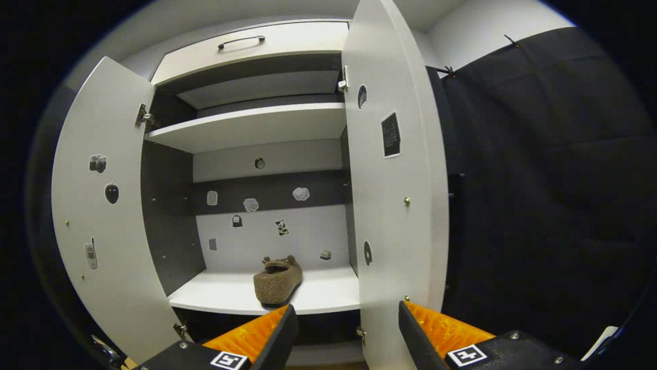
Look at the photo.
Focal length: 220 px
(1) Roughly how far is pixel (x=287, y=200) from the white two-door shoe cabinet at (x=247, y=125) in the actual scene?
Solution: 12.0 inches
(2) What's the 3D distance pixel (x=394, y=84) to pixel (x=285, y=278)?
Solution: 17.4 inches
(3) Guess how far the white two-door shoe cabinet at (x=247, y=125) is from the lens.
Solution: 18.8 inches
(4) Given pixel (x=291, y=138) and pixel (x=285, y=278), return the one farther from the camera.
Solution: Pixel (x=291, y=138)
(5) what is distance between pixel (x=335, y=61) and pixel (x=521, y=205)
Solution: 35.9 inches
